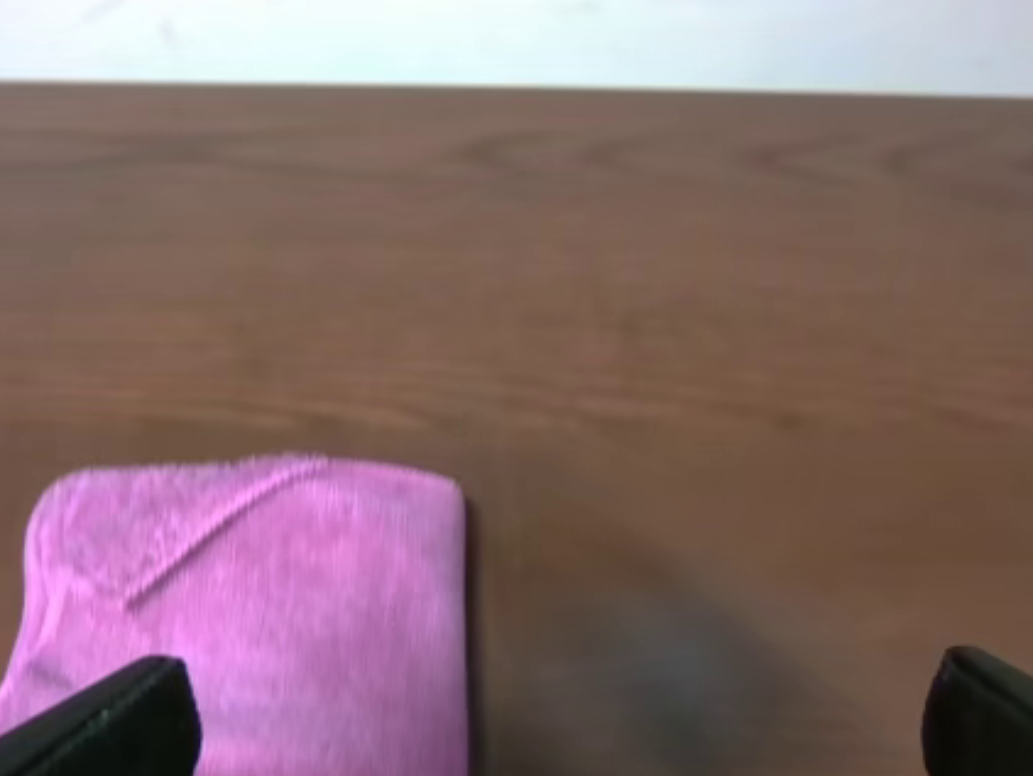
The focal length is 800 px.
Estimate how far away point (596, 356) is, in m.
0.409
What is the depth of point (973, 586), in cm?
31.9
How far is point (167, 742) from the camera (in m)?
0.091
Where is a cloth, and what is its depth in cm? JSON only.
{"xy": [265, 566], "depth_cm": 27.5}
